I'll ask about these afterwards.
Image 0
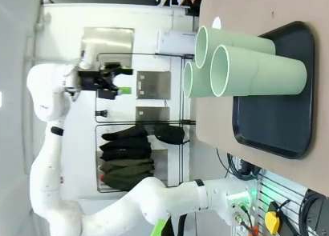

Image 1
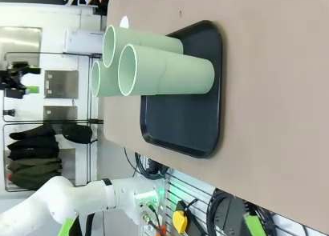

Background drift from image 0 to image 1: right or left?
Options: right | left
left
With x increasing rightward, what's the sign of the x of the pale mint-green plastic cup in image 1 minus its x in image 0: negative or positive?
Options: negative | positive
negative
